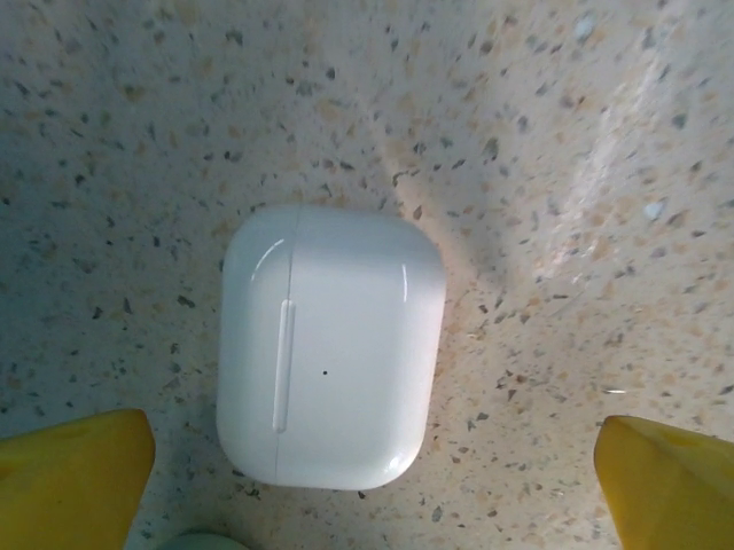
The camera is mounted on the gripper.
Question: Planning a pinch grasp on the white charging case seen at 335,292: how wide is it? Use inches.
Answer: The white charging case seen at 335,292: about 1.7 inches.

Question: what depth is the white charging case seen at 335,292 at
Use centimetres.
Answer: The depth is 8.0 centimetres.

